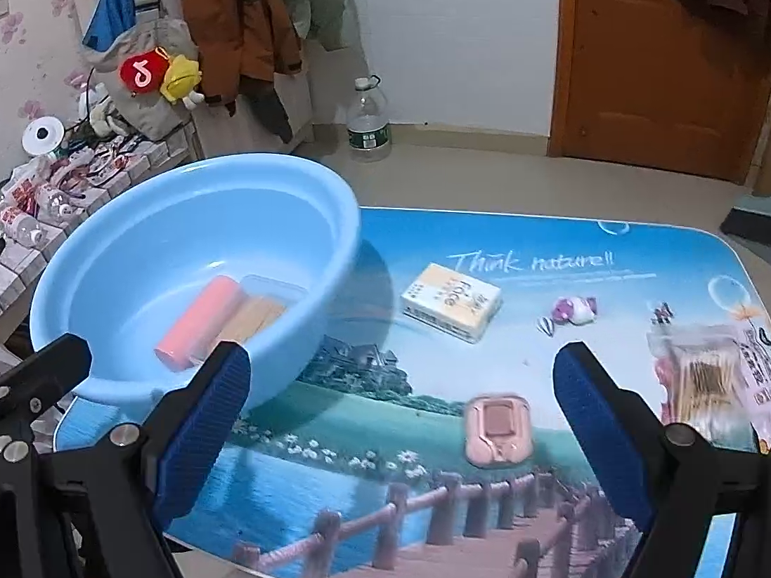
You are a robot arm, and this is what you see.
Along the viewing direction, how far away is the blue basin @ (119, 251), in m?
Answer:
0.32 m
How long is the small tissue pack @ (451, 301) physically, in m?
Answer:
0.07 m
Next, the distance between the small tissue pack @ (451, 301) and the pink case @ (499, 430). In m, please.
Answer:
0.11 m
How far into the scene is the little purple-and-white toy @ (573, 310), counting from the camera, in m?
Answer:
0.31 m
